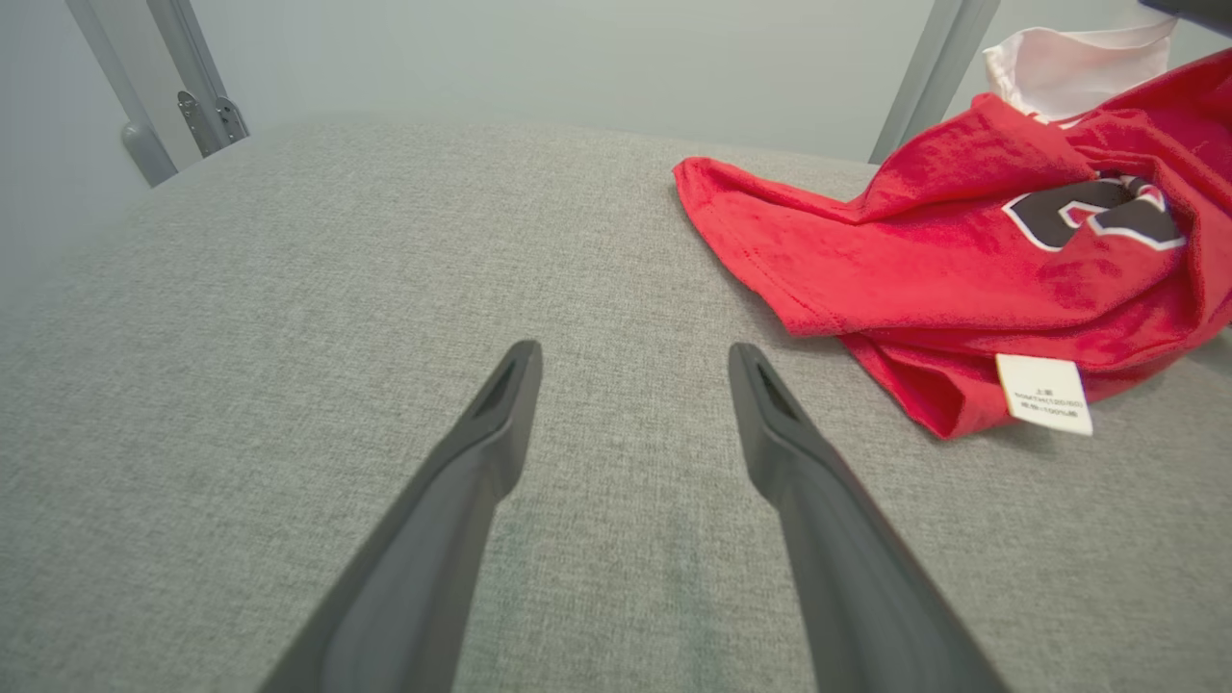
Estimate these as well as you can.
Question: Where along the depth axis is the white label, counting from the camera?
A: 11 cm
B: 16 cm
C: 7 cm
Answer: B

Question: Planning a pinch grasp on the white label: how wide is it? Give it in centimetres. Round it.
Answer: 3 cm.

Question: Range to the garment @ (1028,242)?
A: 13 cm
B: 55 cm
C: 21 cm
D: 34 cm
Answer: C

